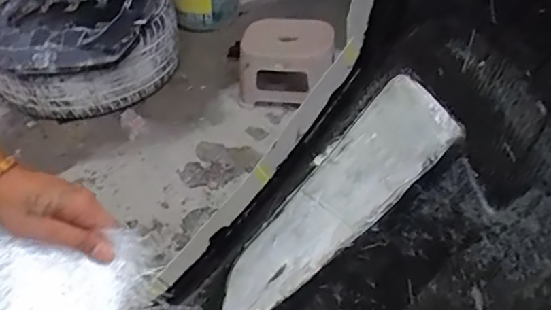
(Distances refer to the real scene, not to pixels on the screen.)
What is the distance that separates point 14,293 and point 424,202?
1.346 feet

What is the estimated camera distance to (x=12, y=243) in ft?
1.460

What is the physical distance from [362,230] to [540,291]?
17.0 cm

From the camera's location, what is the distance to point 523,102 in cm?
55.2

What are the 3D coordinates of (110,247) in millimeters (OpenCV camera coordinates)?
(-151, 85, 468)

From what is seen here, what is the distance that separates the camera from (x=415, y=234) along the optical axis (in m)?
0.573

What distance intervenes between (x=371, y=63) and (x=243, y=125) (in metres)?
0.857

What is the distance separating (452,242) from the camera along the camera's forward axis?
0.561 meters

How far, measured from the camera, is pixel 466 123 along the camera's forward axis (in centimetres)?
55.7

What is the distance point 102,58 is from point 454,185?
1102 millimetres

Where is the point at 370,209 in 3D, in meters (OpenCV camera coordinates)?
(0.099, 0.058, 0.566)

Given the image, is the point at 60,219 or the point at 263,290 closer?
the point at 60,219

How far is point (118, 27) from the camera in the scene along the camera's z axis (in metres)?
1.454

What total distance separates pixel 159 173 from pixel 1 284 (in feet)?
3.021

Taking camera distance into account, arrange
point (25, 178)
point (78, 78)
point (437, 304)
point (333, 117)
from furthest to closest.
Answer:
point (78, 78) > point (333, 117) > point (437, 304) > point (25, 178)

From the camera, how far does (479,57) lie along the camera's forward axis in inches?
23.30

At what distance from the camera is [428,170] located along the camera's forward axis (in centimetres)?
56.3

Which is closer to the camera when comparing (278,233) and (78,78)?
(278,233)

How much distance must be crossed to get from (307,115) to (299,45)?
0.807m

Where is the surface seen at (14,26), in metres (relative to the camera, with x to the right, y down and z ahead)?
(-0.760, -0.378, 1.487)

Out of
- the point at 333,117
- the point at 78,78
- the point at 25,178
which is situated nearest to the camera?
the point at 25,178

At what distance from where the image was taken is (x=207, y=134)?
58.44 inches

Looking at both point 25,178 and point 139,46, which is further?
point 139,46
